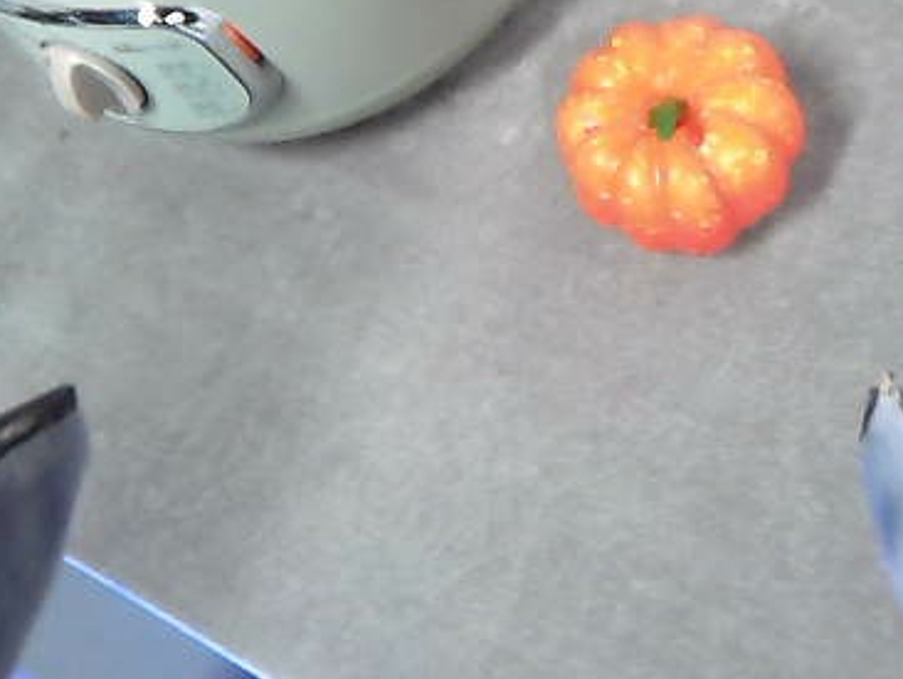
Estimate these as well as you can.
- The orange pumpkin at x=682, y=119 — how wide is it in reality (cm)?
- roughly 7.7 cm
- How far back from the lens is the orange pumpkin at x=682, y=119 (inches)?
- roughly 14.1 in
